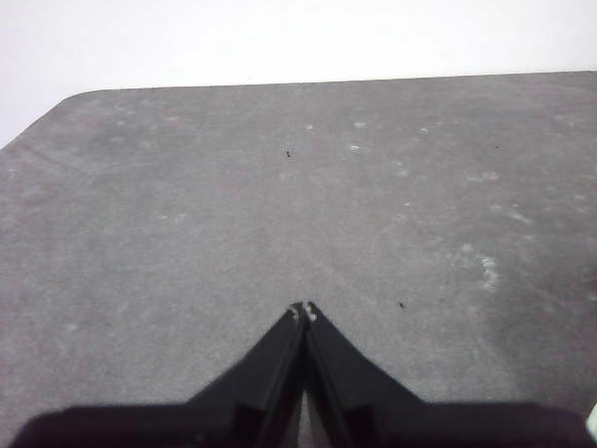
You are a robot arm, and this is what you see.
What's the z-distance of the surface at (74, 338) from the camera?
about 11.2 inches

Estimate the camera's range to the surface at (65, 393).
about 9.9 inches

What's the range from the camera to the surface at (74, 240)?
about 14.8 inches

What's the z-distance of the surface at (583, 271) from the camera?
about 12.7 inches

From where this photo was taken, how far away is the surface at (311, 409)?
about 4.6 inches

